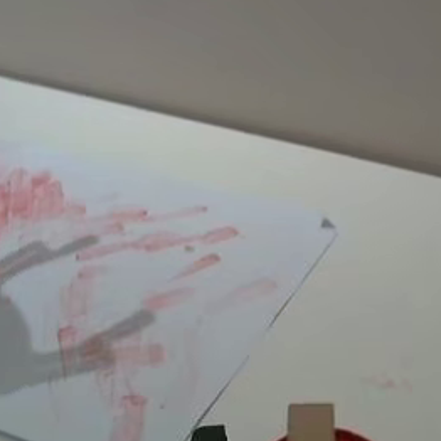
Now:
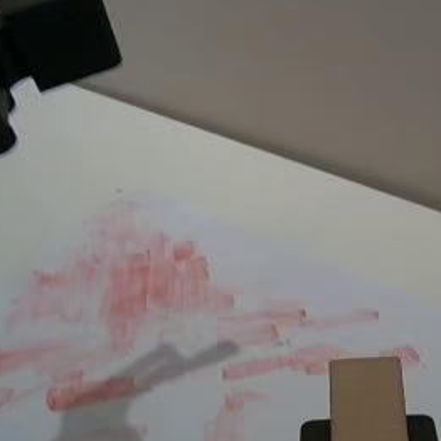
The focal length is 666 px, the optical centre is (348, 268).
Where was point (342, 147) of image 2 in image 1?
[175, 93]
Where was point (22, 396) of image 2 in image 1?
out of view
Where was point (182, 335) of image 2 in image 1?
[40, 236]
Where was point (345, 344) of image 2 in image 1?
[179, 229]
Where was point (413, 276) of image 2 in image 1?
[235, 181]
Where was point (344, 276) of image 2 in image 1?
[178, 185]
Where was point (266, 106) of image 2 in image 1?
[108, 64]
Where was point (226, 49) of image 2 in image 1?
[67, 16]
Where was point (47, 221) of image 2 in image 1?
out of view
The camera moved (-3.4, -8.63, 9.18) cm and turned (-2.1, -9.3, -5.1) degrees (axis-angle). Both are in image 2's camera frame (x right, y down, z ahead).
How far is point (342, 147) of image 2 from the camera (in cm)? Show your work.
Same point in image 1: (175, 93)
Lens distortion: small
Without the rotation = (175, 93) rotated by (2.1, 9.3, 5.1) degrees = (302, 62)
Disparity in y = 62 - 147 = -85 px
Pixels from centre = 62 - 268 = -206 px
Depth = (focal length * move down - pixels from centre * move ahead) / disparity = (666 * (-8.63) - (-206) * 9.18) / (-85) = (-5747.58 - (-1891.08)) / (-85) = -3856.5 / (-85) = 45.4 cm
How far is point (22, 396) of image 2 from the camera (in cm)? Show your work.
Same point in image 1: out of view, so can't triangulate
Estimated depth: about 32.5 cm
